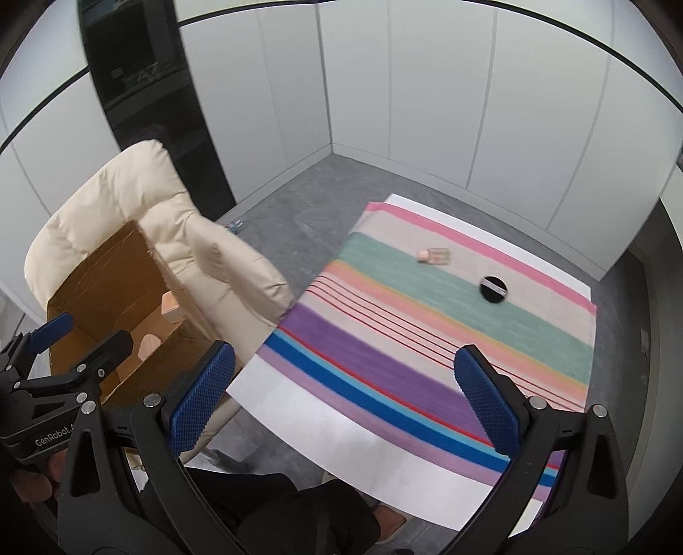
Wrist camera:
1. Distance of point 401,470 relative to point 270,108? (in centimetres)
The Euclidean distance from point 270,108 to point 401,470 measures 138.8 centimeters.
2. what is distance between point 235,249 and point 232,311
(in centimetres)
The Euclidean distance from point 235,249 to point 232,311 measures 13.9 centimeters.
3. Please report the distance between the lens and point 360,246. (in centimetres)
The range from the camera to point 360,246 is 49.8 centimeters.
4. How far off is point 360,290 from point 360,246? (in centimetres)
The distance from point 360,246 to point 360,290 is 9.7 centimeters.
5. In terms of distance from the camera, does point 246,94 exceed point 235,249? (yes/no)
Yes.
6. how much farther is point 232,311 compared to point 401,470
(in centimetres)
The depth gap between point 401,470 and the farther point 232,311 is 22.1 centimeters.
